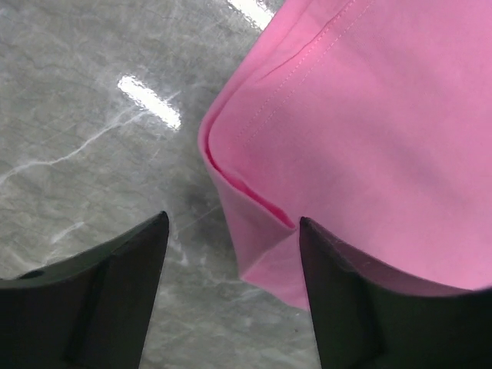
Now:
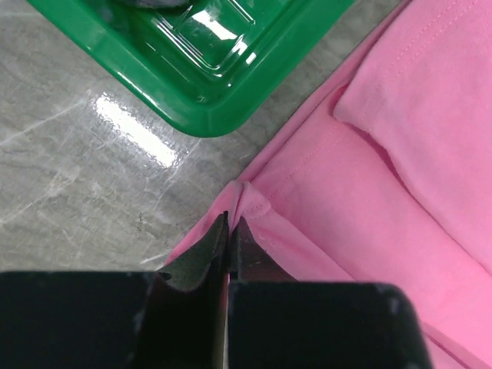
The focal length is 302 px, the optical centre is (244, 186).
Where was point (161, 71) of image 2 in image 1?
out of view
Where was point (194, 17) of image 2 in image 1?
out of view
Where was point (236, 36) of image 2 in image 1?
out of view
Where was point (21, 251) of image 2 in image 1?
[98, 16]
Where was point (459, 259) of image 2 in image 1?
out of view
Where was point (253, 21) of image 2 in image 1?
out of view
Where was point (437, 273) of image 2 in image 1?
out of view
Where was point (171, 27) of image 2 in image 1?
out of view
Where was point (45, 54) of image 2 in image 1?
out of view
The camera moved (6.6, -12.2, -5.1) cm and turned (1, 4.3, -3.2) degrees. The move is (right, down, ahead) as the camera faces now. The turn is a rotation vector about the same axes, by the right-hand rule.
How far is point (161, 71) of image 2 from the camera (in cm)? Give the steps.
In image 1: out of view, so can't triangulate
Depth ≈ 9.7 cm
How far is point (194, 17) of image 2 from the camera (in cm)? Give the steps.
In image 1: out of view, so can't triangulate
Depth ≈ 14.0 cm
